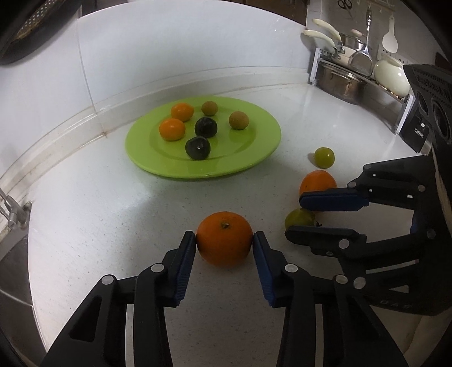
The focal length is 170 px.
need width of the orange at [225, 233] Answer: 1.5 inches
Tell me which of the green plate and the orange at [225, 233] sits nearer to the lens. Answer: the orange
